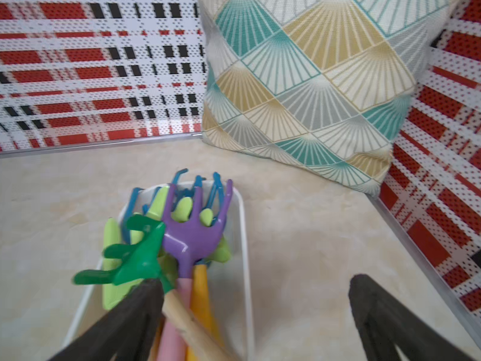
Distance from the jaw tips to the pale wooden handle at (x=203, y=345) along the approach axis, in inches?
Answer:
Approx. 1.2 in.
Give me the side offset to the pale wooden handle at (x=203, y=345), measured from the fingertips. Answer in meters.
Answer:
My estimate is 0.043 m to the left.
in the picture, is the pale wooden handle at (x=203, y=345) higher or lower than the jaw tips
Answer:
The pale wooden handle at (x=203, y=345) is lower in the picture.
